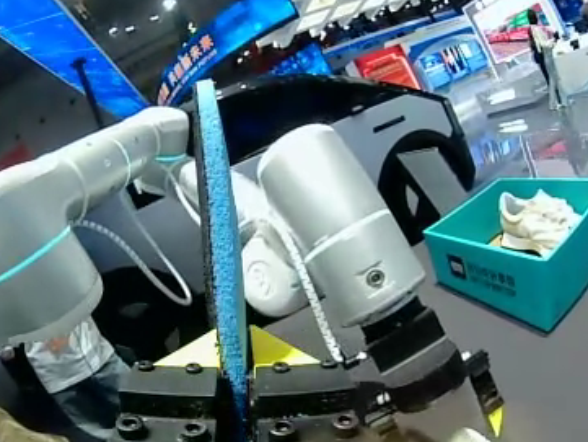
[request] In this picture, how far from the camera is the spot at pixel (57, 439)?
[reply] 115.0 cm
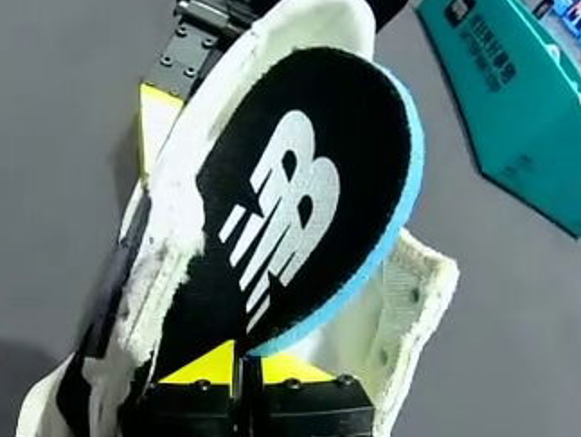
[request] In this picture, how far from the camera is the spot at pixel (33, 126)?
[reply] 16.9 cm
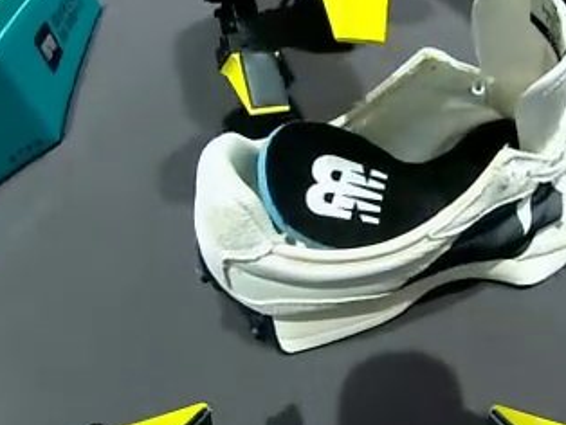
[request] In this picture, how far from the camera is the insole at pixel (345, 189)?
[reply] 16.4 cm
